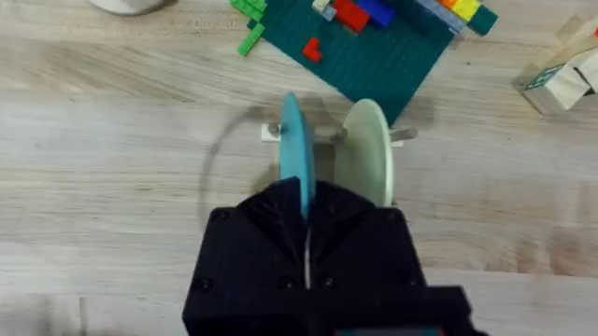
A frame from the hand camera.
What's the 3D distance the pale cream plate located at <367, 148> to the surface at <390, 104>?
Looks like 10.2 cm.
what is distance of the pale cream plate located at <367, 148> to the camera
I'd say 22.9 cm.
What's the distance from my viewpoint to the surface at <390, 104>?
Somewhere near 31.3 cm.
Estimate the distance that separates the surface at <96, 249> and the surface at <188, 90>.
It's about 16.5 cm.
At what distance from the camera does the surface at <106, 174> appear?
It's about 30.7 cm away.
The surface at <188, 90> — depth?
I'd estimate 31.0 cm.
